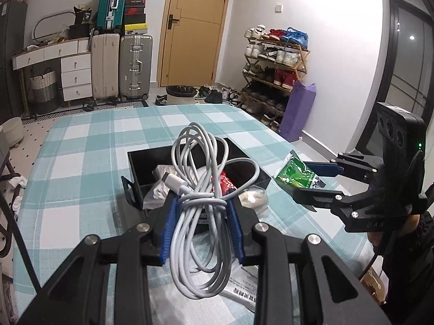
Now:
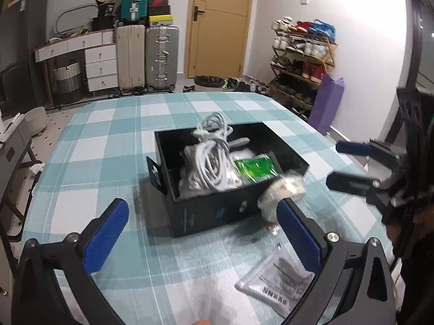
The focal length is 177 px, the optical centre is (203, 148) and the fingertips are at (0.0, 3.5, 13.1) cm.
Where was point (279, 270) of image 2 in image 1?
[246, 272]
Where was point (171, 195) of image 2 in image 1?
[144, 211]
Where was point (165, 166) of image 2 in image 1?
[137, 185]
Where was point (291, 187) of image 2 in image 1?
[253, 199]
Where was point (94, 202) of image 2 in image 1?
[76, 218]
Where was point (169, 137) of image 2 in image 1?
[141, 156]
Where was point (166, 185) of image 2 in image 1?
[140, 201]
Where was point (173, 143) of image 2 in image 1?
[145, 161]
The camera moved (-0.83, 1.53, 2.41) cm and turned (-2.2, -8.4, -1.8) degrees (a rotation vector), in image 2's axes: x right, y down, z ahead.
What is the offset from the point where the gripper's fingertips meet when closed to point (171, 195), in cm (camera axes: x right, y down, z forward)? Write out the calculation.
Same point in image 1: (144, 211)
Lens distortion: small
With the camera's turn undone = (144, 211) rotated by (2.2, 8.4, 1.8) degrees = (170, 200)
Disparity in y = 200 - 195 = 5 px, too small to triangulate
Depth by eye ≈ 14.7 cm
Right of the camera ≈ -2.7 cm
Down from the camera ≈ 4.1 cm
Offset = (right, down, depth) - fingertips = (-2.7, 4.1, 14.7) - (0.0, 3.5, 13.1) = (-2.7, 0.6, 1.6) cm
Would the fingertips close on that exact spot? maybe
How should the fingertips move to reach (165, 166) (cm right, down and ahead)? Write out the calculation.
Same point in image 1: (137, 185)
Lens distortion: too large to triangulate
Depth by eye ≈ 17.6 cm
Right of the camera ≈ -3.9 cm
Down from the camera ≈ 1.9 cm
Offset = (right, down, depth) - fingertips = (-3.9, 1.9, 17.6) - (0.0, 3.5, 13.1) = (-3.9, -1.6, 4.5) cm
Would the fingertips close on that exact spot? no
